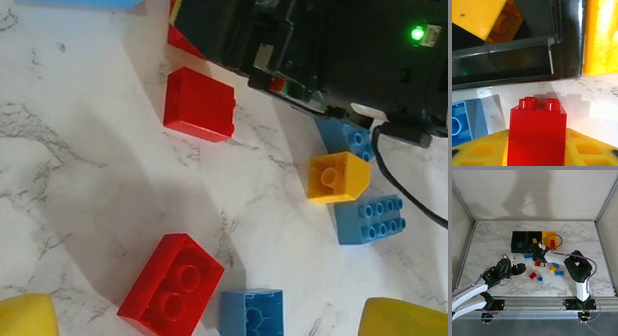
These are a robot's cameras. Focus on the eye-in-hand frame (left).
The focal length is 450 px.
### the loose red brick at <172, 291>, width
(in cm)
3.7 centimeters

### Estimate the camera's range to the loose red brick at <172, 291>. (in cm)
21.6 centimeters

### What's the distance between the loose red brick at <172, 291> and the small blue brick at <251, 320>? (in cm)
6.7 centimeters

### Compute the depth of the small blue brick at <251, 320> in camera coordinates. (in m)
0.259 meters

